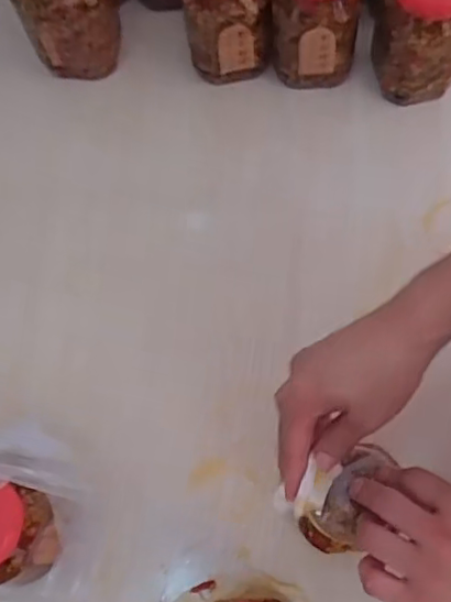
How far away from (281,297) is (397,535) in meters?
0.401

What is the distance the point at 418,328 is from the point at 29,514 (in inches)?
11.88

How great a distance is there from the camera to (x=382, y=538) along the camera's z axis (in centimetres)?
38.4

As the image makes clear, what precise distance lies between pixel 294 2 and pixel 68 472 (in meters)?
0.434

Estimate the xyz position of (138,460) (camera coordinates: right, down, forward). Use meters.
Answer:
(-0.071, 0.134, 0.561)

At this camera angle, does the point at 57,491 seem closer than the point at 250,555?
Yes

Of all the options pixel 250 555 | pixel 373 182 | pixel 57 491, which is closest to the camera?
pixel 57 491

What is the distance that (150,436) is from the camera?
571 millimetres

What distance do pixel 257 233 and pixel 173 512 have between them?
32.6 cm

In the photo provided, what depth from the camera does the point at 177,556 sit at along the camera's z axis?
0.540 m

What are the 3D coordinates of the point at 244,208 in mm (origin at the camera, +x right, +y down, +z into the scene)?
(24, -94, 754)

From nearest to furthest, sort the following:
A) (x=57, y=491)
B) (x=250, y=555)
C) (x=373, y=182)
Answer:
(x=57, y=491) → (x=250, y=555) → (x=373, y=182)

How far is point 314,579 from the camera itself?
21.14 inches

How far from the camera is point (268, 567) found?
543 mm

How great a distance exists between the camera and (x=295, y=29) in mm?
644

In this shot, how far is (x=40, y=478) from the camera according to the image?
477 mm

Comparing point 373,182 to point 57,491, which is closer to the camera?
point 57,491

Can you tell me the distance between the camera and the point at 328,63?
678 millimetres

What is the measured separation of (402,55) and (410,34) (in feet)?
0.066

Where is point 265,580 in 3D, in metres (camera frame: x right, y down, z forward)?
(0.032, 0.229, 0.529)

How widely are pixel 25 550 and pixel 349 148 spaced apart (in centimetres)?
55.7

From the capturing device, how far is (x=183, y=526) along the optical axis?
0.549 m
